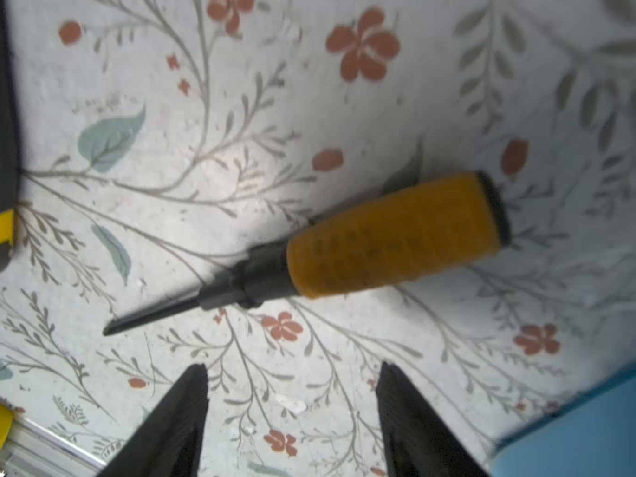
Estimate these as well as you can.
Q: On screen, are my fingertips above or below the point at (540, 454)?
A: Above.
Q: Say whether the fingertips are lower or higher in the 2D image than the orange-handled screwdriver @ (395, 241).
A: Lower.
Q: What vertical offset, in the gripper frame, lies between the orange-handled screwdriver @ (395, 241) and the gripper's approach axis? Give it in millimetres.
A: Up by 44 mm.
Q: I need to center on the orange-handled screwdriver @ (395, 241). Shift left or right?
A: Right.
